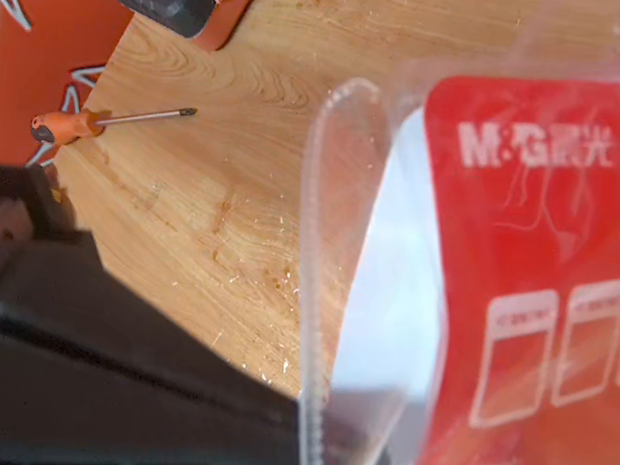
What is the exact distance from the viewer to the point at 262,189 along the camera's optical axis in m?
0.45

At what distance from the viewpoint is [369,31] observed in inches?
17.35

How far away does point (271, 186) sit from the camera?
449 millimetres

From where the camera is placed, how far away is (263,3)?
1.792 feet

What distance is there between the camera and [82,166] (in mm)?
659

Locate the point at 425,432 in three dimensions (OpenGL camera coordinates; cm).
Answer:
(1.8, -3.0, -9.4)

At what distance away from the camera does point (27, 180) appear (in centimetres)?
13.9

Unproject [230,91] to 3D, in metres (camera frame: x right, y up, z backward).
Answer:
(-0.066, 0.110, -0.530)

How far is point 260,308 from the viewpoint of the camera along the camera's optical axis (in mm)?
411

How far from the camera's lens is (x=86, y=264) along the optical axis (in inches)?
4.92

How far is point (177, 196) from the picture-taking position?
0.52 m

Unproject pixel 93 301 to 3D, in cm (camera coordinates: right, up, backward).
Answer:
(-4.1, -1.3, -12.0)
